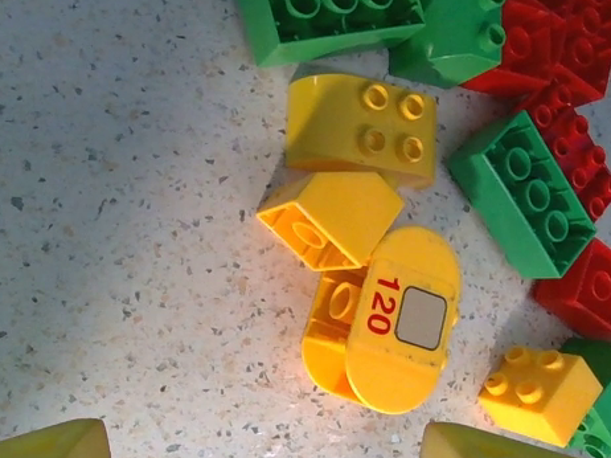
Operator: relative to the green lego at (316, 1), is the yellow brick at (540, 393) left or right in the picture?
A: right B: left
Robot: A
Operator: Someone wants to drag the red lego at (605, 299) to the green lego at (316, 1). Do they drag it right or left in the picture?
A: left B: right
Robot: A
Operator: The red lego at (605, 299) is the goal: which vertical direction on screen gets the yellow brick at (540, 393) there?
A: down B: up
Robot: B
Operator: To get the yellow brick at (540, 393) to the green lego at (316, 1), which way does it have to go in the frame: down or up?
A: down B: up
Robot: B
